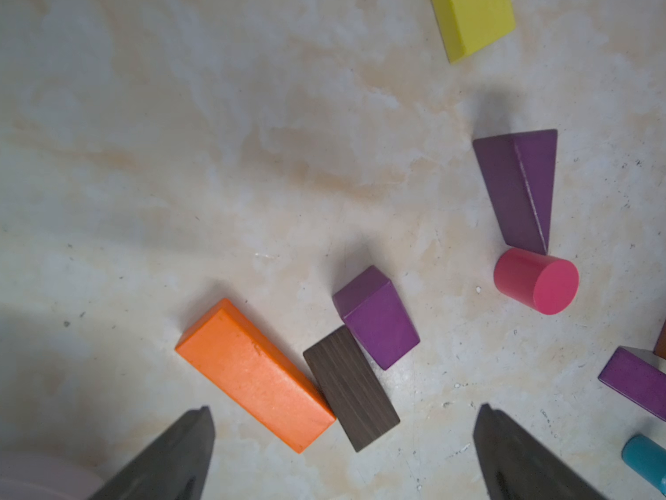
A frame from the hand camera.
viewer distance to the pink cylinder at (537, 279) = 15.6 centimetres
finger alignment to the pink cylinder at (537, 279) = Right: 10.7 centimetres, up: 0.6 centimetres
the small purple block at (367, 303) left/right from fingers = Right: 1.5 centimetres
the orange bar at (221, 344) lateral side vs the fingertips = Left
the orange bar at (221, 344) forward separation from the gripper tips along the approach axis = 4.6 centimetres
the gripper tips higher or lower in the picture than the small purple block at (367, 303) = Lower
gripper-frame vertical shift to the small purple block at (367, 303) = Up: 0.3 centimetres
